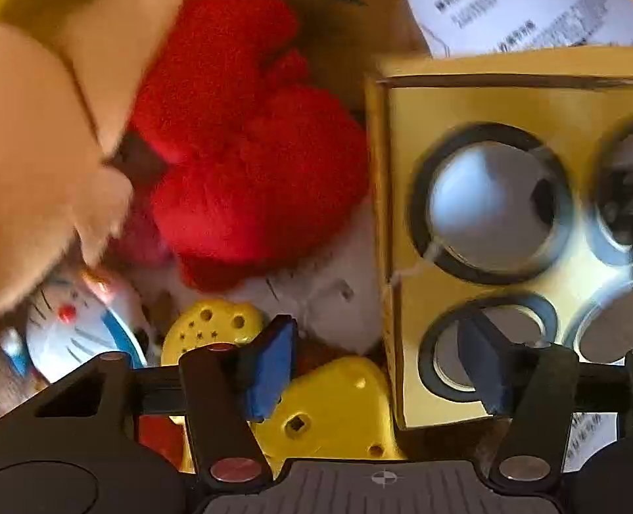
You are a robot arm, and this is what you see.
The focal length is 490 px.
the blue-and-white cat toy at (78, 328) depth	6.0 inches
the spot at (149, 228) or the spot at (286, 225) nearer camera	The spot at (286, 225)
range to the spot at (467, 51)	8.2 inches
